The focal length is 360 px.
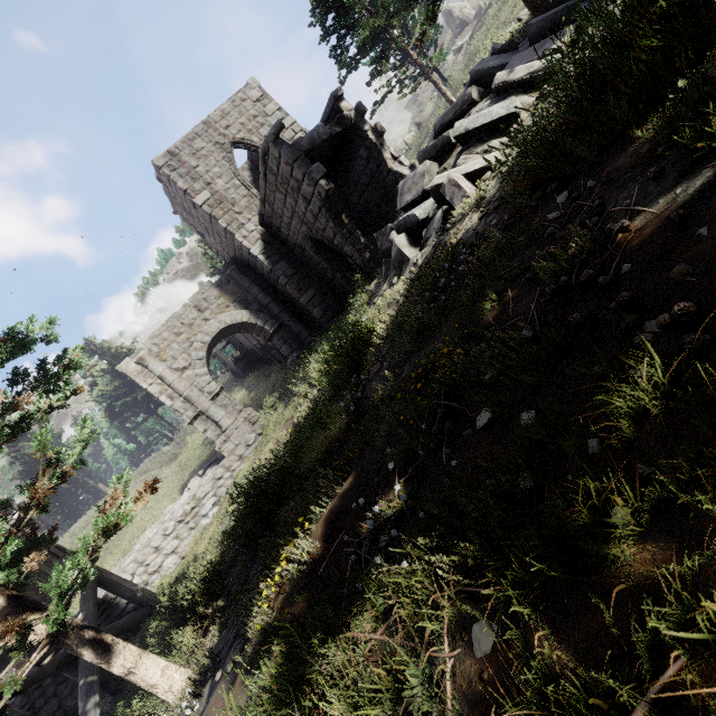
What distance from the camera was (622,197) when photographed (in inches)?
88.0

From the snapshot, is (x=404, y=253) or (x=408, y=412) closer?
(x=408, y=412)

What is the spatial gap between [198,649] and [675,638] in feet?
23.2

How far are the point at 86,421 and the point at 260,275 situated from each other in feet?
41.7

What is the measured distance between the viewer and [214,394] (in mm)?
16281

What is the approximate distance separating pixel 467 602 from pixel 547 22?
8.93m

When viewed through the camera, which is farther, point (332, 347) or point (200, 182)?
point (200, 182)

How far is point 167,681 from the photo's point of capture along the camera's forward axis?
481 cm

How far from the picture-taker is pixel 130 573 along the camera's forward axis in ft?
44.7

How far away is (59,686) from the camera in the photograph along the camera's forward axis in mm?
12781

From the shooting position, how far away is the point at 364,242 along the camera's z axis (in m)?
11.4

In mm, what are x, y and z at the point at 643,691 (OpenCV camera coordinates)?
(721, 843, 903)

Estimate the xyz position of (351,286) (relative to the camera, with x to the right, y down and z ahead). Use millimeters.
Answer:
(-247, -2848, 14352)

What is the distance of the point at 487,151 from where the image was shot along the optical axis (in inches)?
229

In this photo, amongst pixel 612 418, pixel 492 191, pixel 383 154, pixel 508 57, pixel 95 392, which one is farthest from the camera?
pixel 95 392

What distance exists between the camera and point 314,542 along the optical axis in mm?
2844

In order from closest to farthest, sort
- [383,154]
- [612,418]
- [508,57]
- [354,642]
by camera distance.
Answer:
[612,418], [354,642], [508,57], [383,154]

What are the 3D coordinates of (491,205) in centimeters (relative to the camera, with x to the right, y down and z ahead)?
(166, -190, 445)

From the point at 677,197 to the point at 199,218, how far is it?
1801 cm

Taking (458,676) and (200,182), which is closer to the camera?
(458,676)

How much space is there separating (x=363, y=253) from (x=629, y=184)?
9.70 metres

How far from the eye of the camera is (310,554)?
2953 millimetres

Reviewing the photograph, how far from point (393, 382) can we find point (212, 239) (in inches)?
686
